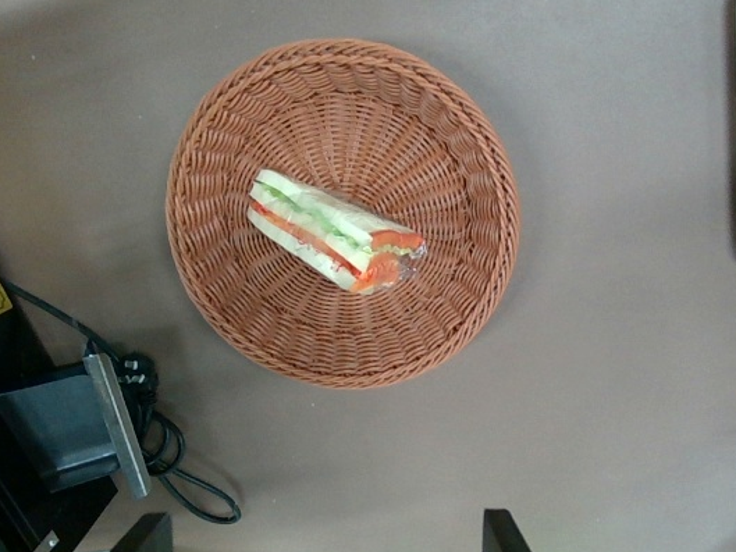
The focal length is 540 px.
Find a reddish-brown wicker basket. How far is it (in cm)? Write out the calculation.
Location: (355, 118)
Opposite edges: (167, 213), (518, 213)
Apparent size = 518 - 167 = 351 px
Real size ~ 28.9 cm
Distance = focal length * real size / apparent size = 540 * 28.9 / 351 = 44.5 cm
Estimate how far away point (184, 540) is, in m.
0.64
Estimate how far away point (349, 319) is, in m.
0.52
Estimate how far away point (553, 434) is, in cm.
58.1
